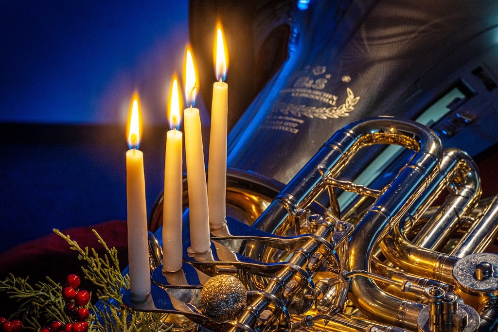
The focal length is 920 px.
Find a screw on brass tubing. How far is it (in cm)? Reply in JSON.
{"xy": [449, 308], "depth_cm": 58.6}
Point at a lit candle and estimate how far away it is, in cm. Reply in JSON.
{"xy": [136, 209], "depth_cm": 53.3}
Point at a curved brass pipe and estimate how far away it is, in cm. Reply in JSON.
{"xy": [445, 220], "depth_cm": 80.1}
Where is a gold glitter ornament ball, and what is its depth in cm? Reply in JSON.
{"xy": [223, 297], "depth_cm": 55.6}
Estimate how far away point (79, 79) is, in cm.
109.1
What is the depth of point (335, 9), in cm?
92.0
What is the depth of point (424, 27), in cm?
87.1
